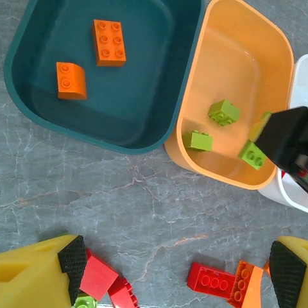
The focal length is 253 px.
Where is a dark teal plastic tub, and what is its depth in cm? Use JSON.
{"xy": [152, 77], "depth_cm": 33.8}
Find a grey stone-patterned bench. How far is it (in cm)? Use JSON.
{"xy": [132, 192], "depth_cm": 31.6}
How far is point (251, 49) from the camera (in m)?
0.412
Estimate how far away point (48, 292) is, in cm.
6.9
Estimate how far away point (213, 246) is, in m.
0.365
